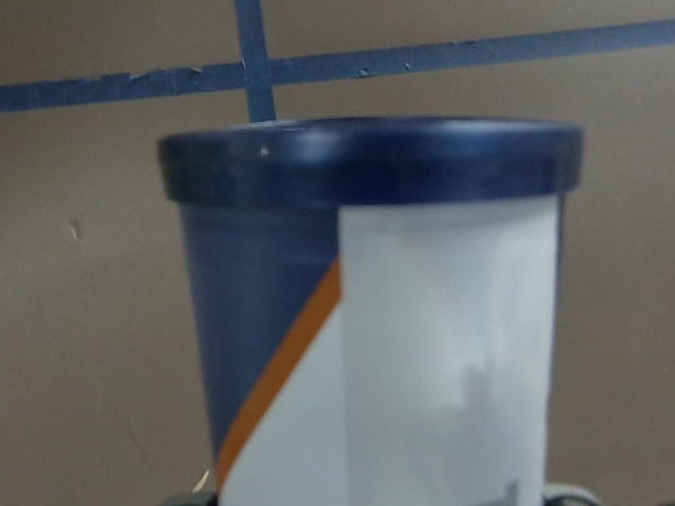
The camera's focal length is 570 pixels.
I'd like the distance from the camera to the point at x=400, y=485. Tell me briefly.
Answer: 3.4 inches, roughly.
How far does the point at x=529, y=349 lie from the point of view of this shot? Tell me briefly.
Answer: Looks like 4.7 inches.
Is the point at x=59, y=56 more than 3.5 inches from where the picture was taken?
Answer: Yes
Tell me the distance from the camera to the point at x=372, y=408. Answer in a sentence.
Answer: That's 3.4 inches.
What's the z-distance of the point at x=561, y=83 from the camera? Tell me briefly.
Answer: Approximately 9.0 inches.
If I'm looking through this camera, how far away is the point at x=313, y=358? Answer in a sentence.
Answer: I'd say 3.4 inches.
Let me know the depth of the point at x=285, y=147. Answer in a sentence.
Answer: The point at x=285, y=147 sits about 3.2 inches away.
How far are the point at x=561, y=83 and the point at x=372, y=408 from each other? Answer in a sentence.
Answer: I'd say 7.4 inches.
